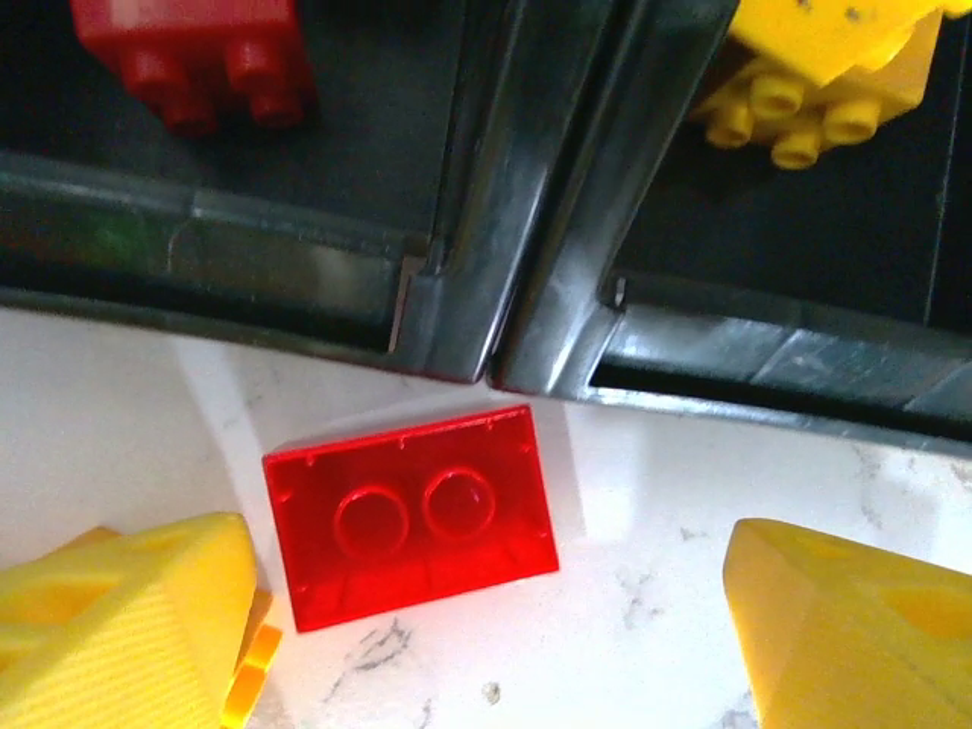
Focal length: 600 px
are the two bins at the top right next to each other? yes, side by side
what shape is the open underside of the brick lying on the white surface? it's a rectangle with two round tubes inside.
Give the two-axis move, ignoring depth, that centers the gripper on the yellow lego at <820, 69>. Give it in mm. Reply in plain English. The horizontal and vertical correction to target the yellow lego at <820, 69> is 54 millimeters to the right and 67 millimeters up.
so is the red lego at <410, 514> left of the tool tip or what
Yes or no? Yes
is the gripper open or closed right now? it's open
